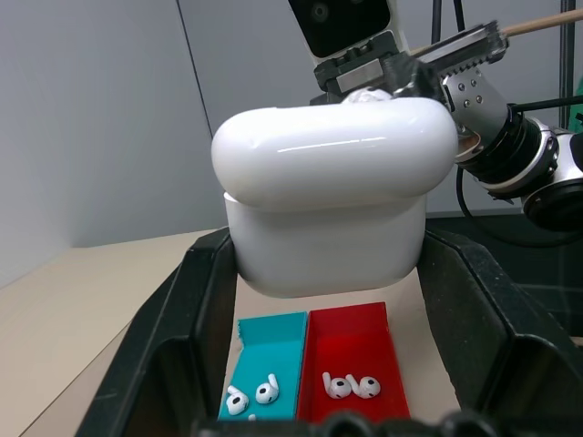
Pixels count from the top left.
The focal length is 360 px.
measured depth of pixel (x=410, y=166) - 70 mm
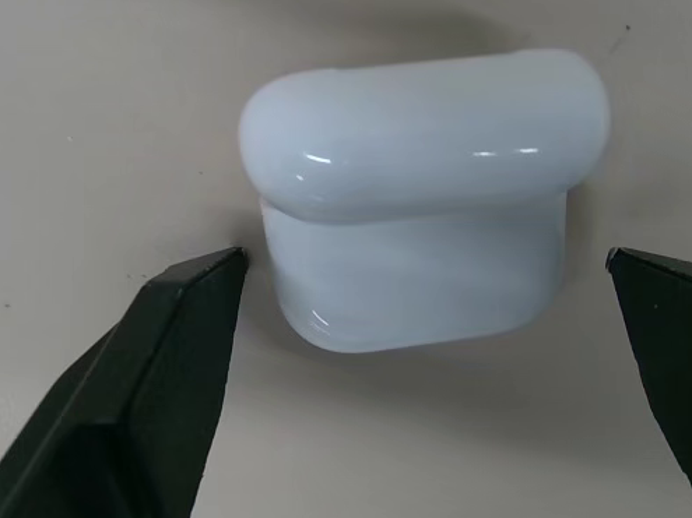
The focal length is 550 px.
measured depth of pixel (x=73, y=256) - 98 mm
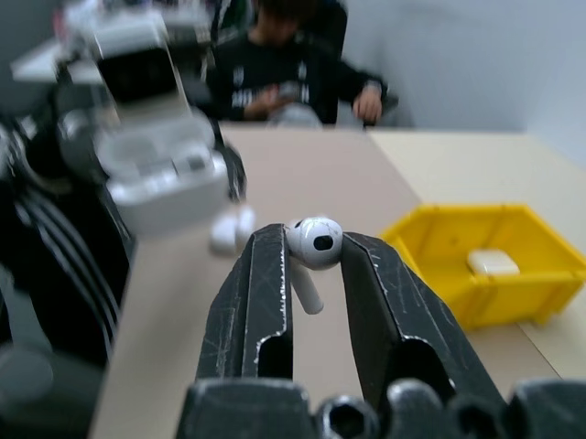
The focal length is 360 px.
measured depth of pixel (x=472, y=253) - 401 mm
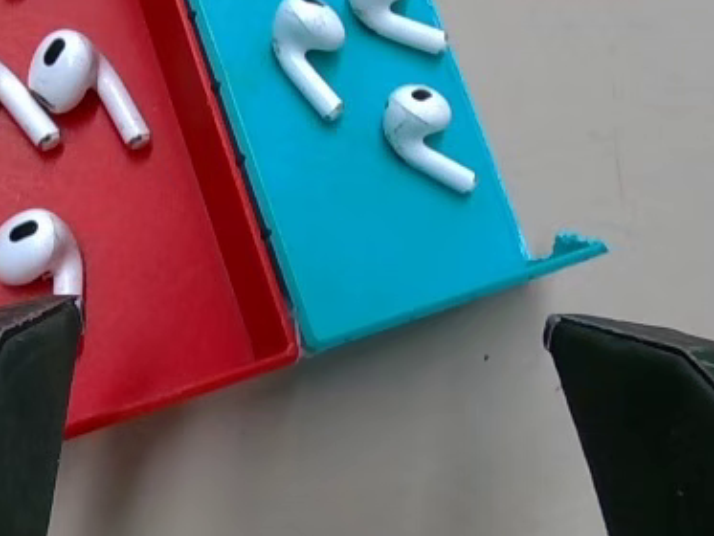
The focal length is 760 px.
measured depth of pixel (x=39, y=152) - 161 mm
